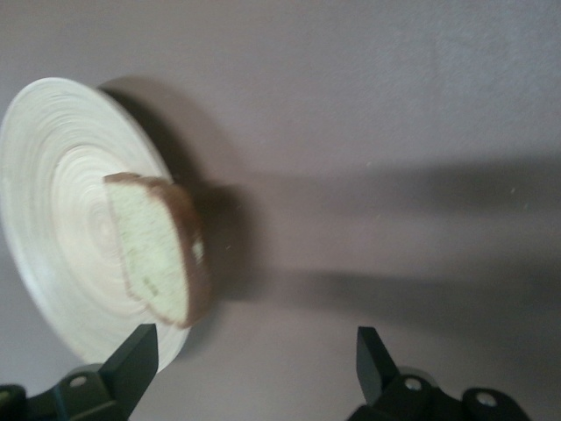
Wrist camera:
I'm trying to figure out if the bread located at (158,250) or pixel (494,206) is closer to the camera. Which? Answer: pixel (494,206)
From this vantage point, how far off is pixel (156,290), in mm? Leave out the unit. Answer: 257
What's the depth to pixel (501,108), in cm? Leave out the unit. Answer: 17.7
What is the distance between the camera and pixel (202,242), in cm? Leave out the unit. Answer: 22.3
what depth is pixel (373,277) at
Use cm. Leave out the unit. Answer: 23.4
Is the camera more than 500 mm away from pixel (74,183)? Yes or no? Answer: No
